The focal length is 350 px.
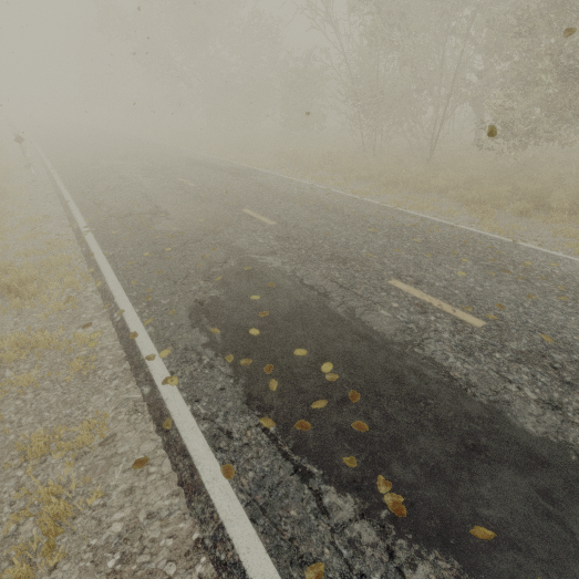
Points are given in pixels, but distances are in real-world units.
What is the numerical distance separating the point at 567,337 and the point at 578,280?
2.00m

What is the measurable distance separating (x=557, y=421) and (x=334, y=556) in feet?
7.72

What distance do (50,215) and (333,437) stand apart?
34.1 feet

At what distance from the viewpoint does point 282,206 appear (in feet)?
31.1

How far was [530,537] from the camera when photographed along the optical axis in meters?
2.55

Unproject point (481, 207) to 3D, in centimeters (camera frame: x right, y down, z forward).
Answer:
(505, -218, 926)

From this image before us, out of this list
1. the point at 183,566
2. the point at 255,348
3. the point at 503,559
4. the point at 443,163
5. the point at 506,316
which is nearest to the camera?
the point at 503,559

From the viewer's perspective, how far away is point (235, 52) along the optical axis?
28.2 meters

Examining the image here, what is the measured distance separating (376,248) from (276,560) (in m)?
5.38

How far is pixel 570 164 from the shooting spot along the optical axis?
45.4 ft

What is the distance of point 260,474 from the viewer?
302cm

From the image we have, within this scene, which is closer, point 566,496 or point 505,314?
point 566,496

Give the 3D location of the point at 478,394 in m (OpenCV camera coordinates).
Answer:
(1.88, 1.03, 3.61)

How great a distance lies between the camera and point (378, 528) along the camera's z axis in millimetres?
2633

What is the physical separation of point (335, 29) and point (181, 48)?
2001 centimetres

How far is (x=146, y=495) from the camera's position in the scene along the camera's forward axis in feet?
9.97

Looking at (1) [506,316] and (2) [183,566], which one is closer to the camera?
(2) [183,566]

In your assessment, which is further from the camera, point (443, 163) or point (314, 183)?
point (443, 163)

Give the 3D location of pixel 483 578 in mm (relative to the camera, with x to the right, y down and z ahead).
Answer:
(1219, 1808, 2366)

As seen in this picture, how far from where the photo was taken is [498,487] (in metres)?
2.83

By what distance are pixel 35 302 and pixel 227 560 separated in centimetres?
515

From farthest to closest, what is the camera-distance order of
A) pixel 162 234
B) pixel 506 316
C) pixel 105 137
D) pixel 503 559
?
pixel 105 137 → pixel 162 234 → pixel 506 316 → pixel 503 559

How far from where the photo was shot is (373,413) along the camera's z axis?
3.47 meters
